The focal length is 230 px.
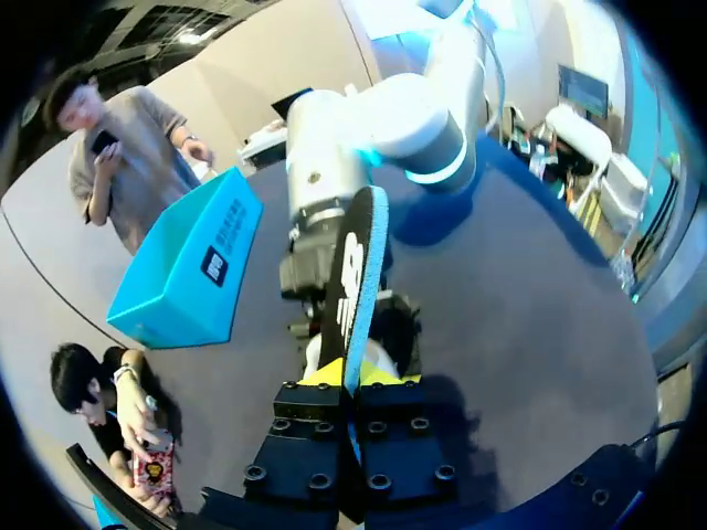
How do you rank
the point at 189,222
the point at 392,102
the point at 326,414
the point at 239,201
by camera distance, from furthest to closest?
the point at 189,222 → the point at 239,201 → the point at 392,102 → the point at 326,414

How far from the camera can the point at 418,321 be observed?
0.268m

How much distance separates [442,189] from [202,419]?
48.7 centimetres

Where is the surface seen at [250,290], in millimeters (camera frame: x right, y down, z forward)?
(-180, 37, 386)

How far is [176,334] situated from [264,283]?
0.620ft

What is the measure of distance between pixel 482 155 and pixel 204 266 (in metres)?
0.614

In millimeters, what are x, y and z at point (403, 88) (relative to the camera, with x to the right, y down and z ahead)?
(52, -181, 177)

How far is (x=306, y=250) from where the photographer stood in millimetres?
180

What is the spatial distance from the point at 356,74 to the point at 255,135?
3.188ft

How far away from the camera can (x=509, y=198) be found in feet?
1.113

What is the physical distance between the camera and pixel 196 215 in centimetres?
54.5

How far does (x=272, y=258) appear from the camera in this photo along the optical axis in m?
0.420

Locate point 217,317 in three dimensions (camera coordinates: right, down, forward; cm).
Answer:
(-21.2, 7.4, 31.9)

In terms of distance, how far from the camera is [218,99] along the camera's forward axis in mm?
1579

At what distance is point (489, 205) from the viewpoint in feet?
1.125

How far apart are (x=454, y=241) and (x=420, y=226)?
63 mm

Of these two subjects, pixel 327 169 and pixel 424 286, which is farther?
pixel 424 286

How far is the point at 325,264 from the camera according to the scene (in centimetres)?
16.8

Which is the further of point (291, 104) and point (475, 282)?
point (291, 104)

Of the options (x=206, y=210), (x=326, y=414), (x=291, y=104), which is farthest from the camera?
(x=291, y=104)

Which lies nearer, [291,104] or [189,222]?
[189,222]

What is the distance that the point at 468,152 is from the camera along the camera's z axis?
9.40 inches

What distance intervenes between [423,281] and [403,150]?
16.8 cm
